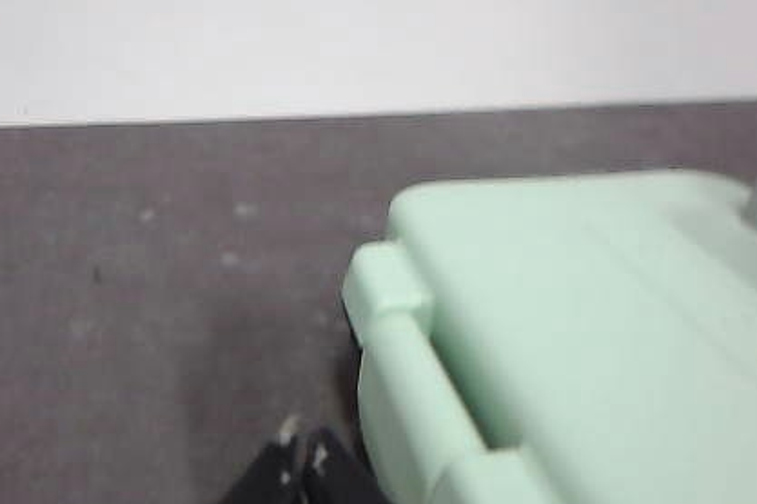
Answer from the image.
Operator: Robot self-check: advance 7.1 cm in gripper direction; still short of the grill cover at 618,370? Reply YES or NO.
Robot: YES
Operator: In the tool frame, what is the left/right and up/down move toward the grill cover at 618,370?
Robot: You'd move 9.0 cm right and 4.1 cm down.
